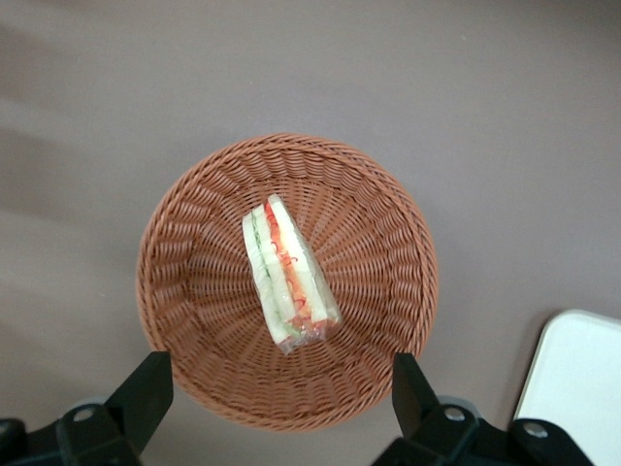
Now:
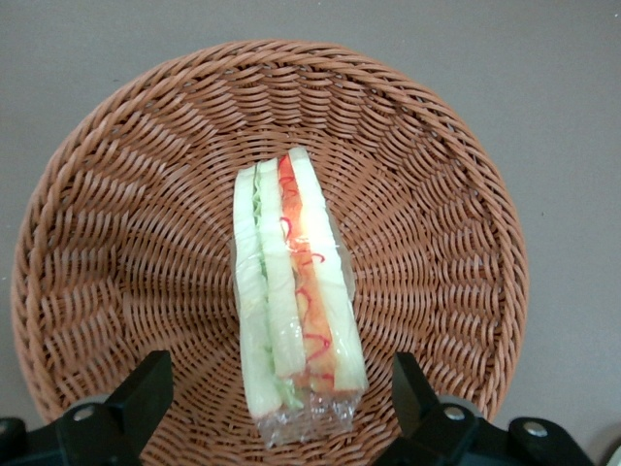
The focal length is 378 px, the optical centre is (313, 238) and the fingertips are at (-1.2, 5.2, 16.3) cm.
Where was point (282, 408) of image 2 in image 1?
[289, 336]
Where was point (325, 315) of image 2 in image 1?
[300, 288]
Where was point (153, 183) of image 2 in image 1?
[196, 237]
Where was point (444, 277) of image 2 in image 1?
[389, 246]
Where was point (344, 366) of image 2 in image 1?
[314, 312]
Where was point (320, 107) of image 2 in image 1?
[279, 166]
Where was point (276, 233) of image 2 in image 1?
[270, 251]
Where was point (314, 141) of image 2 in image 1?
[283, 184]
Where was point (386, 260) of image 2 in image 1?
[347, 246]
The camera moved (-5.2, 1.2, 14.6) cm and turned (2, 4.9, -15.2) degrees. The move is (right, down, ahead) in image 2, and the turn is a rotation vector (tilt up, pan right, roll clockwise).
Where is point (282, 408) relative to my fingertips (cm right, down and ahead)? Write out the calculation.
Match in image 1: (289, 336)
Lens distortion: small
Without the rotation = (289, 336) rotated by (-2, -4.9, 15.2) degrees = (229, 337)
Shift in y = 337 - 408 = -71 px
Pixels from centre = 337 - 238 = 99 px
Depth = (focal length · move down - pixels from centre · move ahead) / shift = (378 · 1.2 - 99 · 14.6) / (-71) = (453.6 - 1445.4) / (-71) = -991.8 / (-71) = 14.0 cm
Right of the camera = (x - centre x) · depth / focal length = (282 - 313) · 14.0 / 378 = -1.1 cm
Down from the camera = (y - centre y) · depth / focal length = (408 - 238) · 14.0 / 378 = 6.3 cm
From the fingertips = (right, down, depth) - fingertips = (-1.1, 6.3, 14.0) - (-1.2, 5.2, 16.3) = (0.1, 1.1, -2.3) cm
Would the fingertips close on that exact spot? yes
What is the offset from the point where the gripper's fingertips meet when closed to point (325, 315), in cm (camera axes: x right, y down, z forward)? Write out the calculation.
Match in image 1: (300, 288)
Lens distortion: small
Without the rotation = (300, 288) rotated by (-2, -4.9, 15.2) degrees = (253, 292)
Shift in x = 253 - 325 = -72 px
Pixels from centre = 253 - 313 = -60 px
Depth = (focal length · move right - pixels from centre · move ahead) / shift = (378 · (-5.2) - (-60) · 14.6) / (-72) = (-1965.6 - (-876)) / (-72) = -1089.6 / (-72) = 15.1 cm
Right of the camera = (x - centre x) · depth / focal length = (325 - 313) · 15.1 / 378 = 0.5 cm
Down from the camera = (y - centre y) · depth / focal length = (315 - 238) · 15.1 / 378 = 3.1 cm
From the fingertips = (right, down, depth) - fingertips = (0.5, 3.1, 15.1) - (-1.2, 5.2, 16.3) = (1.7, -2.1, -1.2) cm
Would the fingertips close on that exact spot? no
